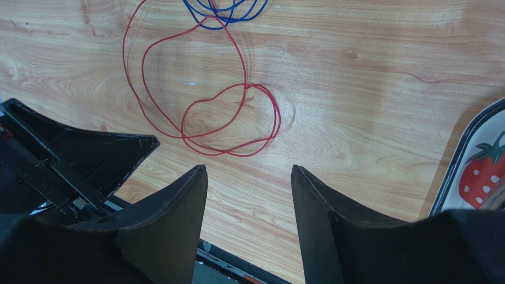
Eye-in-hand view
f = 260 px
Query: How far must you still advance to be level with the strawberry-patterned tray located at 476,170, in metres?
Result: 0.021 m
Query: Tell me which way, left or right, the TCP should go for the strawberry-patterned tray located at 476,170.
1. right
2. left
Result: 1
